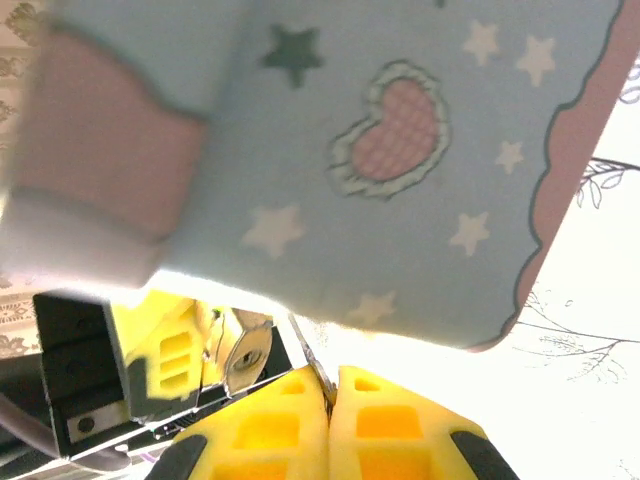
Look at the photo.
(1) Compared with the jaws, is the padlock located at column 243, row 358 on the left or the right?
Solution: Left.
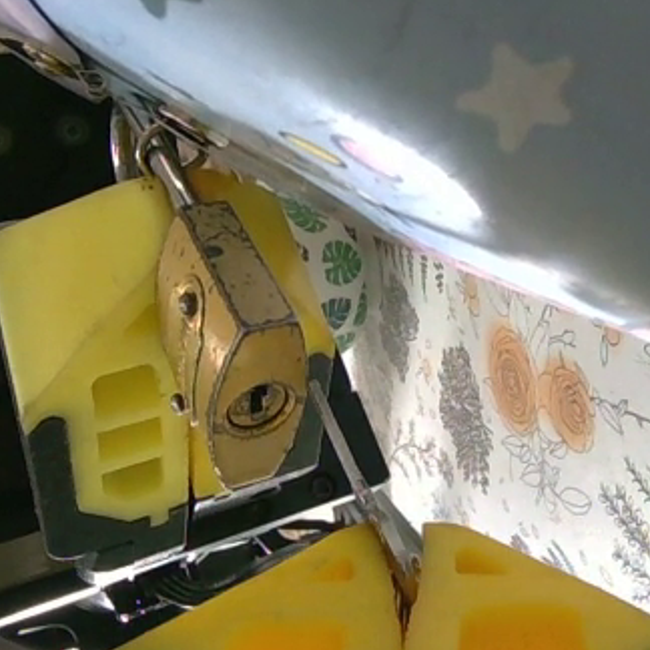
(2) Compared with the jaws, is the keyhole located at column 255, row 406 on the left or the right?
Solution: Left.
